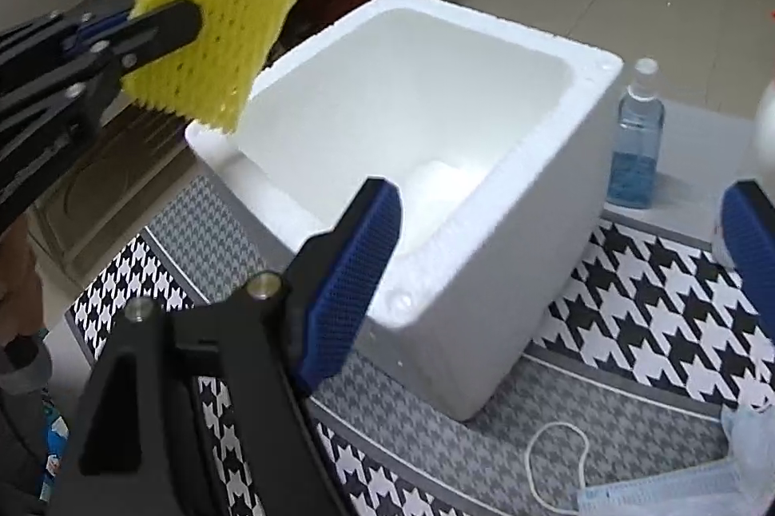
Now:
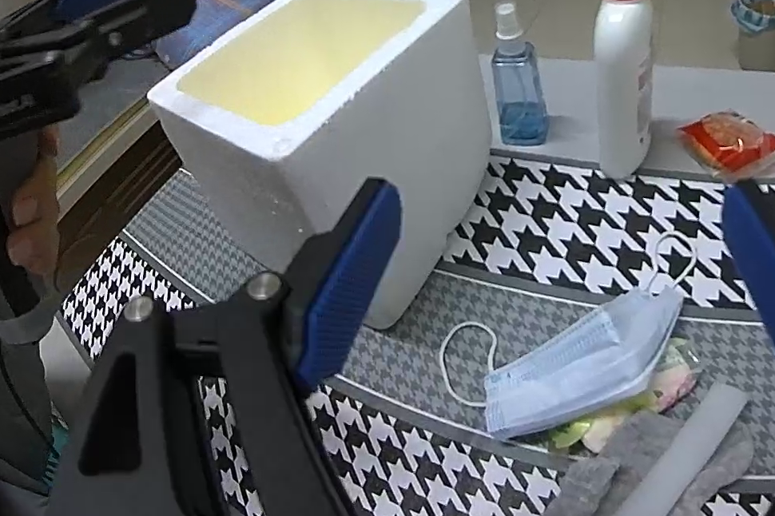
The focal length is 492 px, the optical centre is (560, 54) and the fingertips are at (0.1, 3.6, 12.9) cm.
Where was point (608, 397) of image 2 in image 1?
out of view
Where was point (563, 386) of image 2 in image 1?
out of view
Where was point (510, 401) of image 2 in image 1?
out of view
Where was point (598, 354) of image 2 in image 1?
[716, 496]
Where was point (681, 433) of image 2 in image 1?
out of view
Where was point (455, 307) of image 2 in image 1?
[544, 401]
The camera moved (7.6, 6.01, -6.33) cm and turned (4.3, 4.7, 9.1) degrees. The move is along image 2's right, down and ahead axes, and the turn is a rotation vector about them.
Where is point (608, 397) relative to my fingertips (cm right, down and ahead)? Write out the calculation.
Same point in image 1: out of view, so can't triangulate
Estimated depth ~ 19.0 cm
Right of the camera ~ 2.3 cm
Down from the camera ~ 16.2 cm
From the fingertips = (right, down, depth) - fingertips = (2.3, 16.2, 19.0) - (0.1, 3.6, 12.9) = (2.2, 12.6, 6.1) cm
Between the fingers? no
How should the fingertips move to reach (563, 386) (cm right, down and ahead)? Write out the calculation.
Same point in image 1: out of view, so can't triangulate
Estimated depth ~ 20.2 cm
Right of the camera ~ 0.2 cm
Down from the camera ~ 16.4 cm
From the fingertips = (right, down, depth) - fingertips = (0.2, 16.4, 20.2) - (0.1, 3.6, 12.9) = (0.1, 12.8, 7.3) cm
Between the fingers? no
